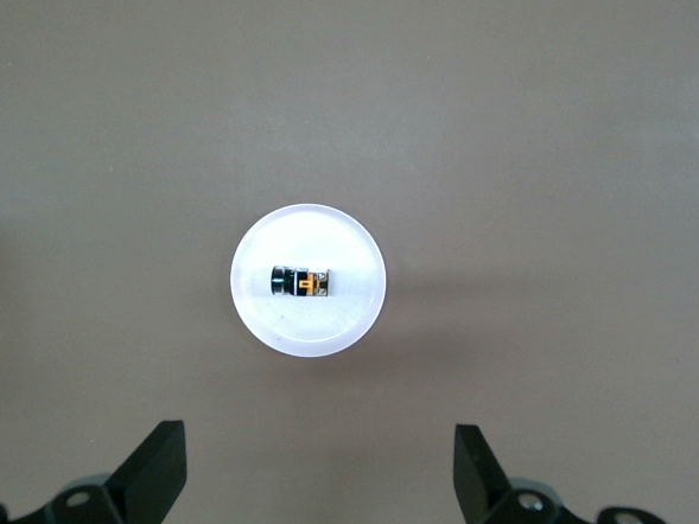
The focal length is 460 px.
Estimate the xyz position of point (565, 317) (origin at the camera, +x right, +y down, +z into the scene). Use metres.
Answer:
(0.269, 0.069, 0.566)

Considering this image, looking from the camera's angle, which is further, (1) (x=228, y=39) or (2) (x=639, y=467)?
(2) (x=639, y=467)

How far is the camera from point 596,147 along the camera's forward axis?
0.544 meters

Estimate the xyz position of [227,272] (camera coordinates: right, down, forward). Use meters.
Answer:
(-0.149, 0.012, 0.563)

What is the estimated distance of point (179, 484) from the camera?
14.6cm

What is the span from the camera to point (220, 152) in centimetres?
54.8

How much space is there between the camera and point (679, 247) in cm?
55.6

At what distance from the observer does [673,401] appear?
1.890ft

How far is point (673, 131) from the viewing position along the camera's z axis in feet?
1.776

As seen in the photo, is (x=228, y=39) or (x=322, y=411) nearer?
(x=228, y=39)

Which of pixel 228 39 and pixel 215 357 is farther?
pixel 215 357

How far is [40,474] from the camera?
591 mm

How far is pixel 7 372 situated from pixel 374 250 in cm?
48.7

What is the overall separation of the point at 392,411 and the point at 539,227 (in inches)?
11.55

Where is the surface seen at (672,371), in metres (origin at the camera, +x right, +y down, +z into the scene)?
(0.411, 0.140, 0.572)

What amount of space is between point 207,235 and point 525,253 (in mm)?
387

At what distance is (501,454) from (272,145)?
1.587ft

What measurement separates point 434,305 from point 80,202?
44.8 centimetres

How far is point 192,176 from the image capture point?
551 millimetres

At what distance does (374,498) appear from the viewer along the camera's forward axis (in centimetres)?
59.1

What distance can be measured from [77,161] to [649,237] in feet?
2.292
